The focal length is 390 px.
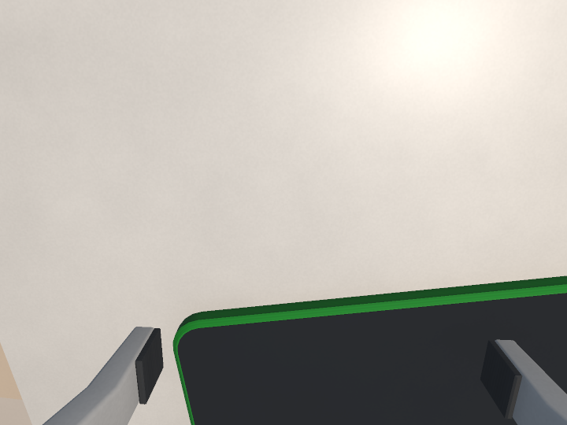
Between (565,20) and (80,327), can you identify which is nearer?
(565,20)

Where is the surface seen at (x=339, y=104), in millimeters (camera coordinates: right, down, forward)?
(16, -31, 111)

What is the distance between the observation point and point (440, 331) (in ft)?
0.40

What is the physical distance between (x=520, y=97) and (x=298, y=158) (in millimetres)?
64

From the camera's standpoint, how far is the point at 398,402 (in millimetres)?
131

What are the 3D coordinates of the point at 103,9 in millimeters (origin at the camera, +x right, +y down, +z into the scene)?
(-48, -54, 105)

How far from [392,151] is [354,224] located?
0.03 m

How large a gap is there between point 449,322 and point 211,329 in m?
0.07

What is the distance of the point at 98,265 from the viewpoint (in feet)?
0.42

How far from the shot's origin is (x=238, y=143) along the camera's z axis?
11.5 cm

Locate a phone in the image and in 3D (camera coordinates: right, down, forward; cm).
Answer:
(368, 356), at (2.7, 4.6, 12.6)

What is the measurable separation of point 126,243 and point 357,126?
0.262ft

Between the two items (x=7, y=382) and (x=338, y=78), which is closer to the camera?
(x=338, y=78)

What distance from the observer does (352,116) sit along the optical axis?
0.11 m

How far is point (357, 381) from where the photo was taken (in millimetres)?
129

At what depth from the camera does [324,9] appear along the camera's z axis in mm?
104

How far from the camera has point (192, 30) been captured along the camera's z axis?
10.6cm
